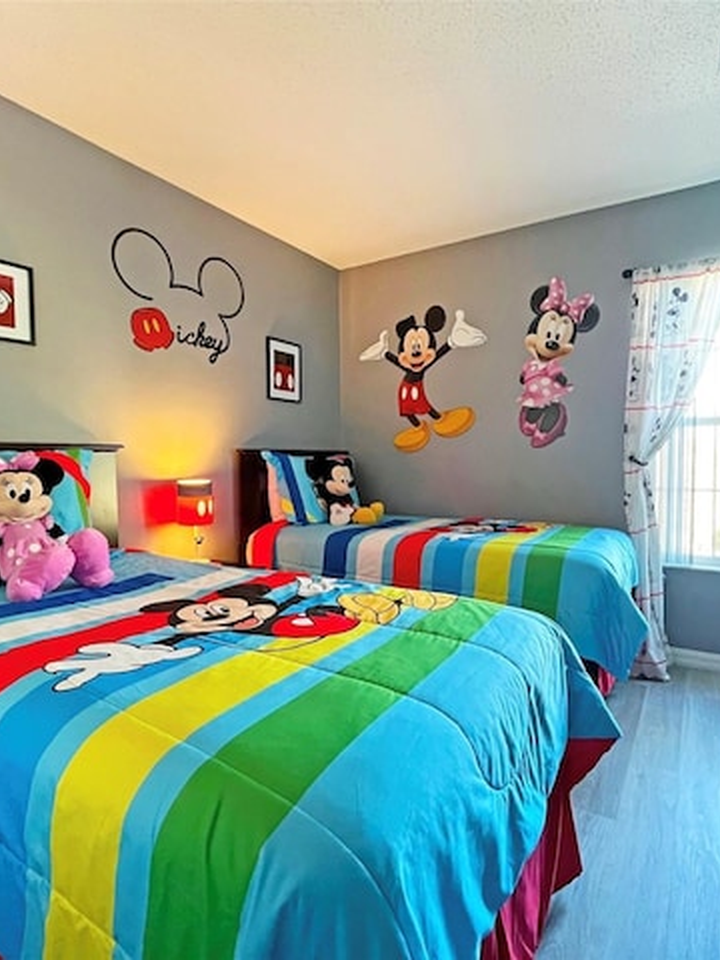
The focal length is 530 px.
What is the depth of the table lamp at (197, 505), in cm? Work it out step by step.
Edges: (195, 478), (195, 526)
Real span ~ 25.2 cm
Span in pixels = 526 - 478 = 48 px
Distance = focal length * real span / span in pixels = 530 * 25.2 / 48 = 278.2 cm
